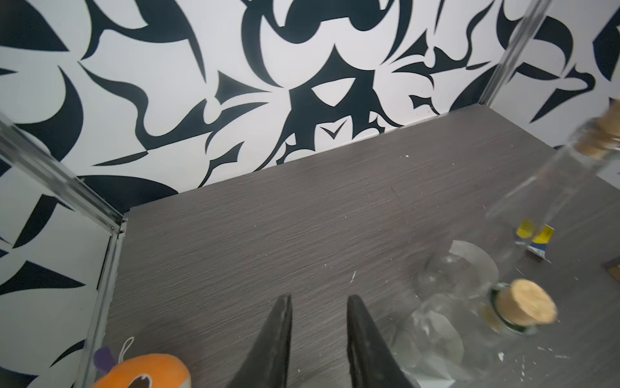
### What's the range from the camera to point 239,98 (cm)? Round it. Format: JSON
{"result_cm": 48}

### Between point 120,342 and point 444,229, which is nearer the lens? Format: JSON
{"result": "point 120,342"}

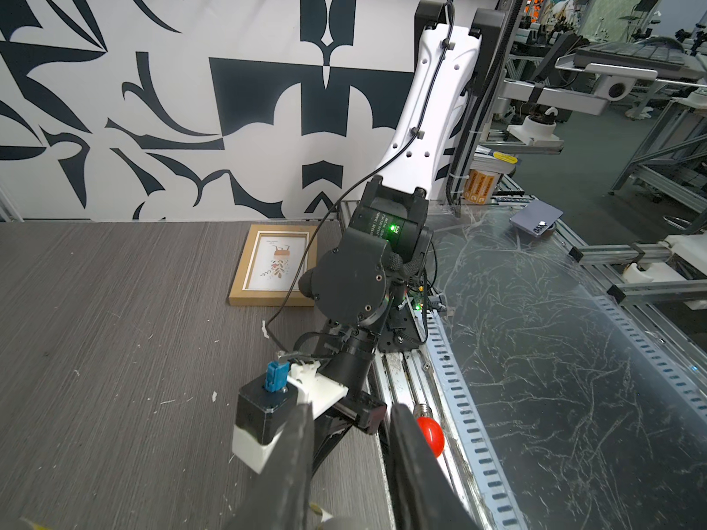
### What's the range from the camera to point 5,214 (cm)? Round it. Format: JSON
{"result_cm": 61}

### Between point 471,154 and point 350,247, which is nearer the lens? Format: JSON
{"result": "point 350,247"}

